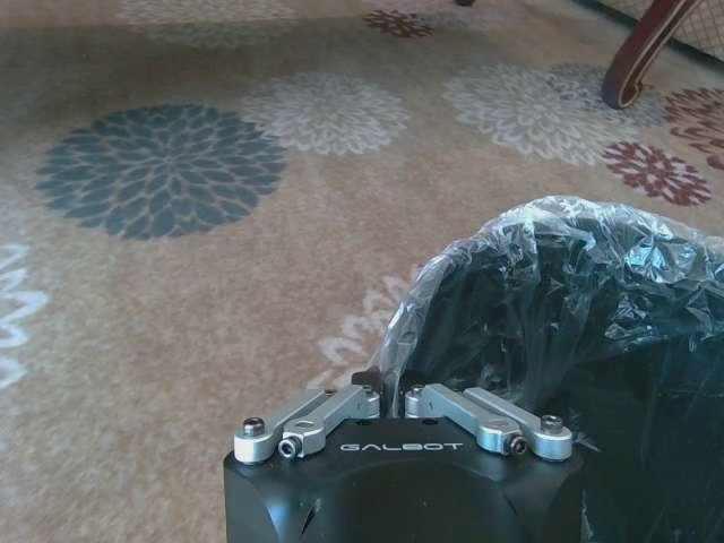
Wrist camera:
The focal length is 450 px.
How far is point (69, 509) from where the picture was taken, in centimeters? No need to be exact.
39 centimetres
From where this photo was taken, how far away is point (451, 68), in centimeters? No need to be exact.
112 centimetres
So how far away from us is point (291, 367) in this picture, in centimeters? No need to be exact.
51 centimetres
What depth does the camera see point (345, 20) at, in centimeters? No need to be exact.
126 centimetres
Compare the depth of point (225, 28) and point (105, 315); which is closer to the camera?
point (105, 315)
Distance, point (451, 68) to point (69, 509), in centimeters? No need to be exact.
114 centimetres
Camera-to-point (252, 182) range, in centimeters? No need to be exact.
73 centimetres
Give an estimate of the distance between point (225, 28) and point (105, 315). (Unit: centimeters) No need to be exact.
90 centimetres
